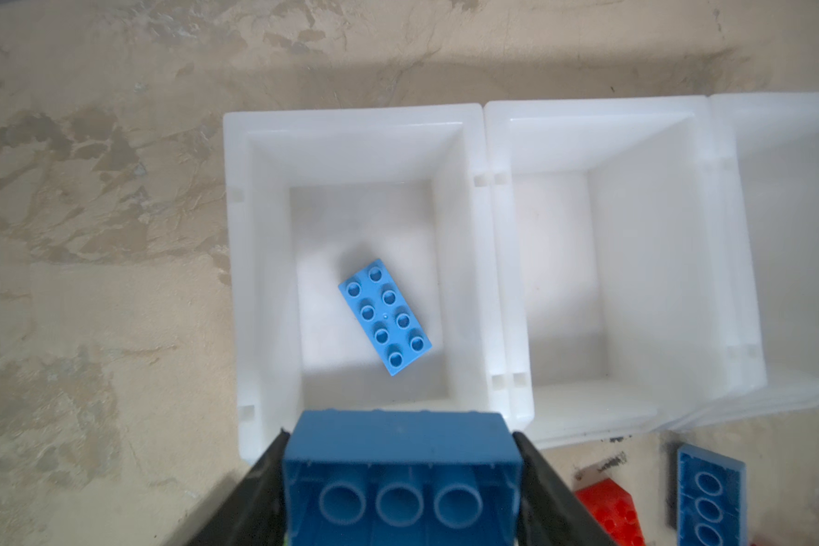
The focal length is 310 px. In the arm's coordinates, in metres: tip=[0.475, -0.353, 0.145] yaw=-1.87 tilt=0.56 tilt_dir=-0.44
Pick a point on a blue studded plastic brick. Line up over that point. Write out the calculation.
Blue studded plastic brick: at (398, 482)
Where the gripper would land: (395, 447)
Offset right in the picture ≈ -0.001 m
Offset up in the picture ≈ -0.001 m
Picture right, in the arm's axes = (cos(yaw), sin(yaw)) = (cos(-1.87), sin(-1.87)) = (-0.295, -0.956)
Picture up, in the arm's axes = (-sin(yaw), cos(yaw)) = (0.956, -0.295)
Move = offset right × picture right + offset up × picture up = -0.001 × (-0.295, -0.956) + (-0.001) × (0.956, -0.295) = (-0.001, 0.001) m
Goal = tip + move = (0.475, -0.353) + (-0.001, 0.001) = (0.474, -0.352) m
Length of the move = √((-0.001)² + 0.001²) = 0.001 m
Already lined up (within 0.02 m)? 0.001 < 0.02, so yes
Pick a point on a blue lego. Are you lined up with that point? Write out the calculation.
Blue lego: at (713, 527)
Where the gripper would land: (395, 447)
Offset right in the picture ≈ 0.225 m
Offset up in the picture ≈ -0.103 m
Picture right, in the arm's axes = (cos(yaw), sin(yaw)) = (cos(-1.87), sin(-1.87)) = (-0.295, -0.956)
Picture up, in the arm's axes = (-sin(yaw), cos(yaw)) = (0.956, -0.295)
Move = offset right × picture right + offset up × picture up = 0.225 × (-0.295, -0.956) + (-0.103) × (0.956, -0.295) = (-0.165, -0.185) m
Goal = tip + move = (0.475, -0.353) + (-0.165, -0.185) = (0.310, -0.538) m
Length of the move = √((-0.165)² + (-0.185)²) = 0.248 m
Lined up (within 0.02 m)? 0.248 ≥ 0.02, so no
